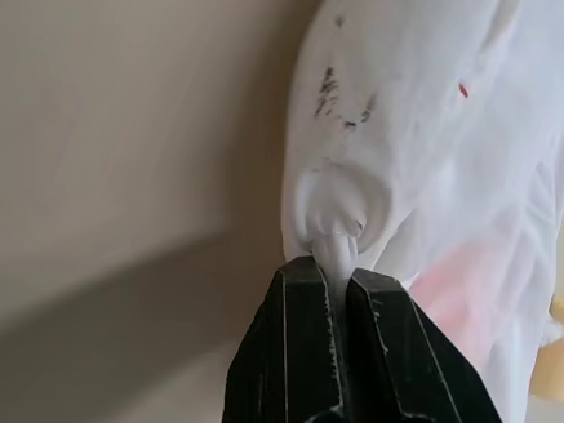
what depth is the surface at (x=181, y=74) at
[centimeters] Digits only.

8.5

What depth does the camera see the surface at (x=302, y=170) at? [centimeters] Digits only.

9.2

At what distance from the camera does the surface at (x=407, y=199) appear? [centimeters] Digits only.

9.5

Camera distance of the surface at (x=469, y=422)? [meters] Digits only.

0.059

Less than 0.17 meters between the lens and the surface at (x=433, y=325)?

yes

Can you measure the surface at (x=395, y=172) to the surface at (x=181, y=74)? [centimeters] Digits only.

4.0

